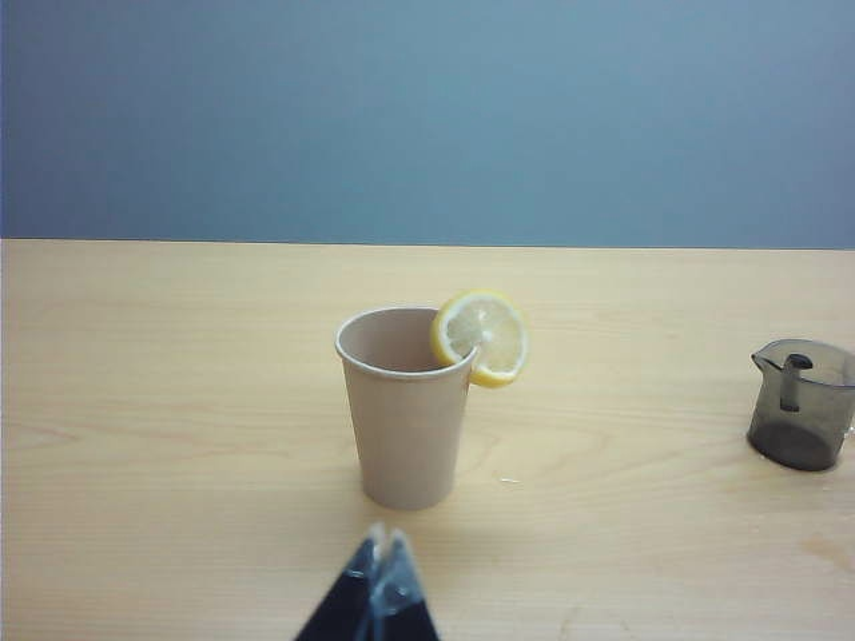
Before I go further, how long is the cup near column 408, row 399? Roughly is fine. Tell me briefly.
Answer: My estimate is 110 mm.
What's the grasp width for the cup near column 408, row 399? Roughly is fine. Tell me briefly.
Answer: My estimate is 60 mm.
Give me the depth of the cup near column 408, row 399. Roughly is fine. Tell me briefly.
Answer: 290 mm or so.
